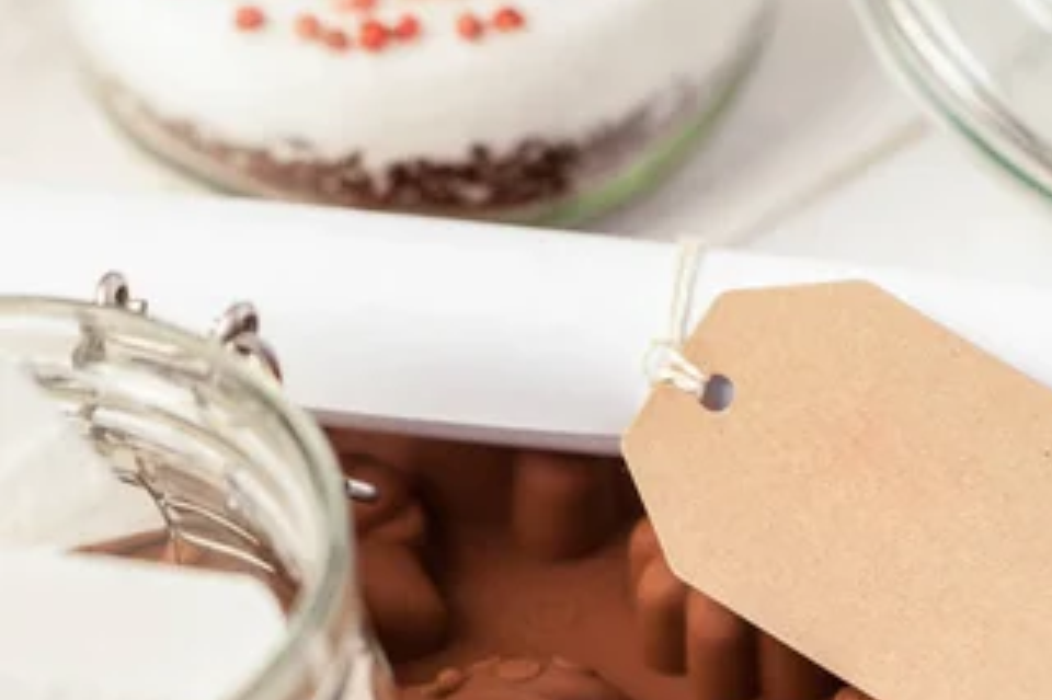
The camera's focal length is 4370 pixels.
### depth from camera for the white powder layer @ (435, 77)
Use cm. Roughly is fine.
The depth is 58 centimetres.

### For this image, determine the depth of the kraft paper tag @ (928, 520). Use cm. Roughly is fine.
Estimated at 52 centimetres.

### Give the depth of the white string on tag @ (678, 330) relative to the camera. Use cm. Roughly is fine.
I'd say 54 centimetres.

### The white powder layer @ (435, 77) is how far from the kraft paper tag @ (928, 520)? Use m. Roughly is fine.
Just about 0.10 metres.

